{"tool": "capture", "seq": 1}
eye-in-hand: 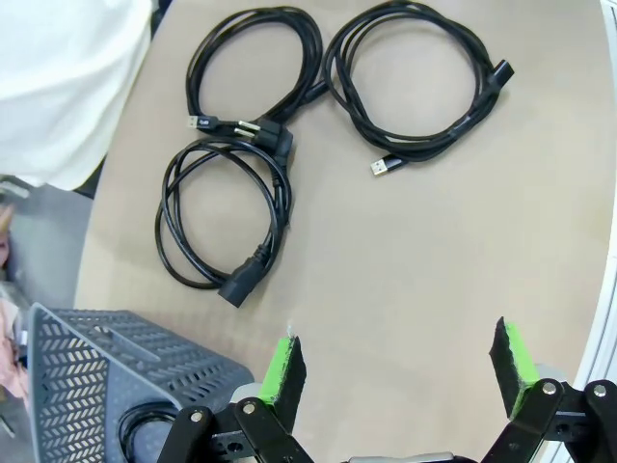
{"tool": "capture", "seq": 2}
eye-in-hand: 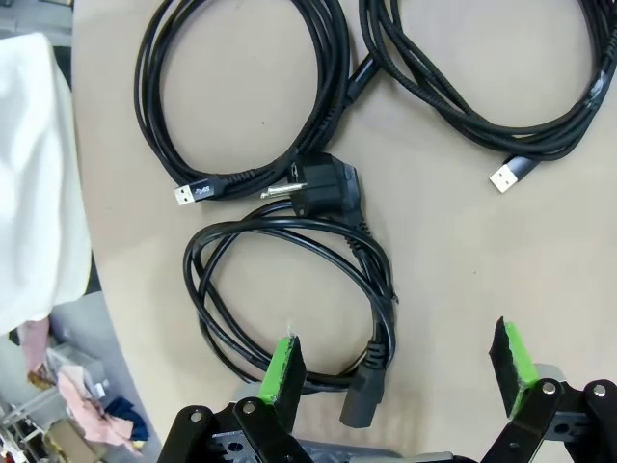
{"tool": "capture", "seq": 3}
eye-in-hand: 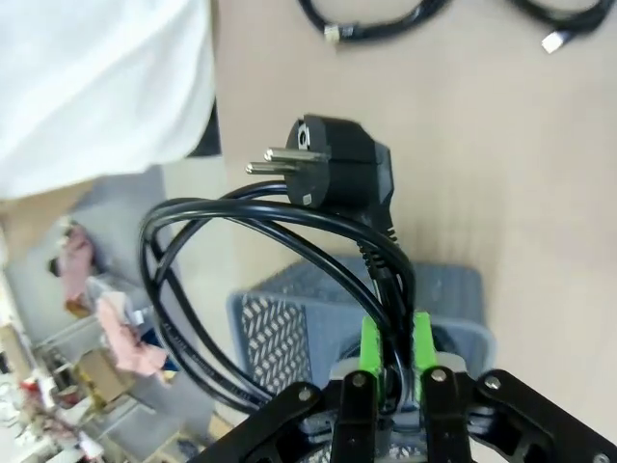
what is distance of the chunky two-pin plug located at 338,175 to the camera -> The camera is 11.6 cm from the chunky two-pin plug located at 338,175.
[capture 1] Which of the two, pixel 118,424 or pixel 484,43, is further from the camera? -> That's pixel 118,424.
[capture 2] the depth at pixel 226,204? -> It's about 24.6 cm away.
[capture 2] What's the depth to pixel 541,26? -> Its depth is about 14.8 cm.
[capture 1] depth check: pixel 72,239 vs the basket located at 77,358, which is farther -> It would be pixel 72,239.
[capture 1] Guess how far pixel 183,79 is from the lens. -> 39.0 cm or so.
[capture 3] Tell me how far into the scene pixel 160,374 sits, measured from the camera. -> Somewhere near 221.5 cm.
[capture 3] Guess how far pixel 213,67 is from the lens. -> Around 37.3 cm.
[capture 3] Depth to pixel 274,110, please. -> 35.8 cm.
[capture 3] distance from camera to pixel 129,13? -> 26.1 cm or so.
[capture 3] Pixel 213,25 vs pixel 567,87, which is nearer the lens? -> The closer one is pixel 567,87.
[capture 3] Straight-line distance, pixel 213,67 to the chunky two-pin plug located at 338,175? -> Approximately 33.8 cm.
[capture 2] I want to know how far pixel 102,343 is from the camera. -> Around 183.8 cm.
